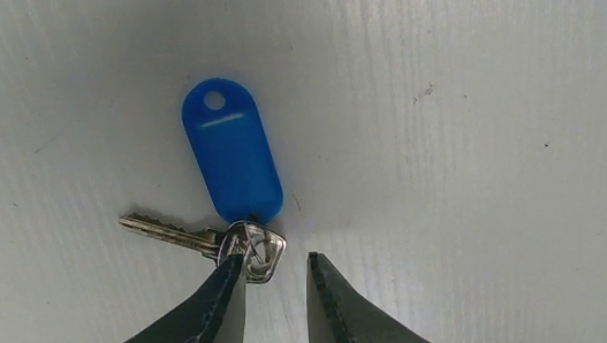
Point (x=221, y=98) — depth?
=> The camera is 0.143 metres from point (x=221, y=98).
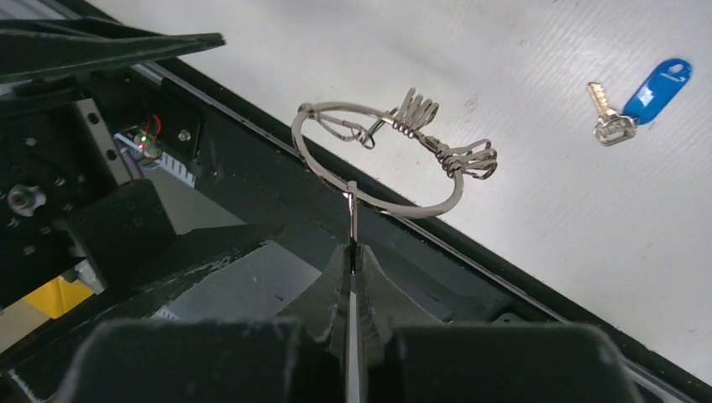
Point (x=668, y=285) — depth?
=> The camera is 0.326 metres from point (x=668, y=285).
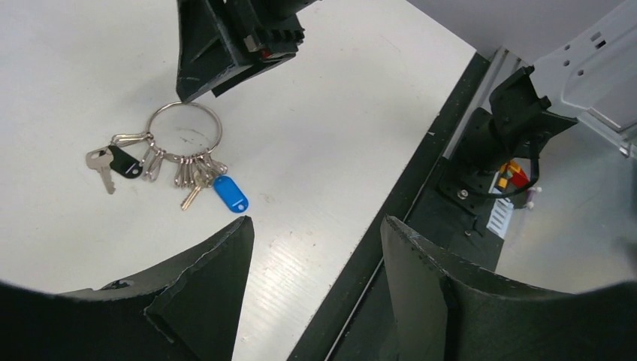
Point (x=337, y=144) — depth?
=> The camera is 0.431 metres from point (x=337, y=144).
